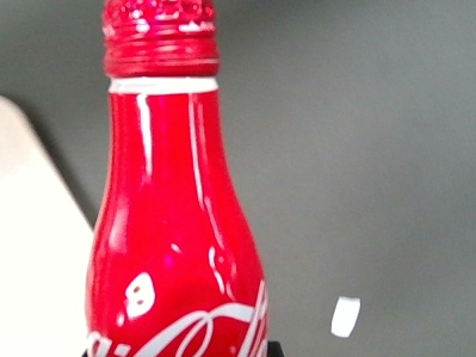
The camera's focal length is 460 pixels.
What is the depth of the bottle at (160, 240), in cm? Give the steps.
Physical size: about 4.1 cm
Endpoints: (94, 240), (253, 240)
Size in pixels = 253 - 94 = 159 px
Distance from the camera = focal length * physical size / size in pixels = 460 * 4.1 / 159 = 11.9 cm
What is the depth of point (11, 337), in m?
0.384
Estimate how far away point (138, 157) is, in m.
0.111
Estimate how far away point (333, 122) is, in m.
0.351
